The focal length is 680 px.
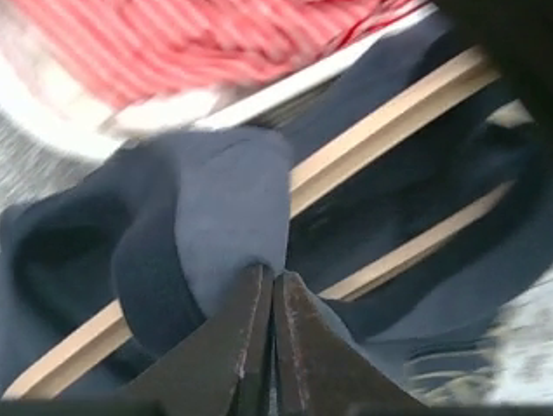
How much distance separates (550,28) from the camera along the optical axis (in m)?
0.181

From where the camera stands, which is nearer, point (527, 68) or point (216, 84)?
point (527, 68)

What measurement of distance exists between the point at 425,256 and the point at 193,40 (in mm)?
173

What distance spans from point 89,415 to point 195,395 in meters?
0.043

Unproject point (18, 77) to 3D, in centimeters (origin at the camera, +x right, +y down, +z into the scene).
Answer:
(-12.7, -6.4, 33.4)

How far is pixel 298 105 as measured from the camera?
338 mm

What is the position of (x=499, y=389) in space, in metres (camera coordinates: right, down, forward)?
(0.136, 0.110, 0.414)

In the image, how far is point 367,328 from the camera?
28.8 cm

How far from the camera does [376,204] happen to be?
0.308m

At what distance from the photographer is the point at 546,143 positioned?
198 mm

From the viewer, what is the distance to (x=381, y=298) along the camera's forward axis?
0.292 meters

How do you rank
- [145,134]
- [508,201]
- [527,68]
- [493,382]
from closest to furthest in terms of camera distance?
[527,68] < [508,201] < [145,134] < [493,382]

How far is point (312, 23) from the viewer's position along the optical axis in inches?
14.41

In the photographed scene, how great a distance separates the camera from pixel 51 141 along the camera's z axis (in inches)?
12.50

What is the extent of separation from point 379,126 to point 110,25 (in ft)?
0.683

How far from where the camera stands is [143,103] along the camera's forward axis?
366mm

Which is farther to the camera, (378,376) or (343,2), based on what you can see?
(343,2)

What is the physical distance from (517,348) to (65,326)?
0.267 m

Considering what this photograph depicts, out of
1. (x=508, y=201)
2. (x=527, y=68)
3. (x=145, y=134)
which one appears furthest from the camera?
(x=145, y=134)

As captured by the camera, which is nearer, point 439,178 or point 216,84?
point 439,178

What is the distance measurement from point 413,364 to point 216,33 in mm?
205

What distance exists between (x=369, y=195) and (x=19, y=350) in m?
0.177

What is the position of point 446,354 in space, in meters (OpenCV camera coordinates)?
(0.090, 0.077, 0.361)
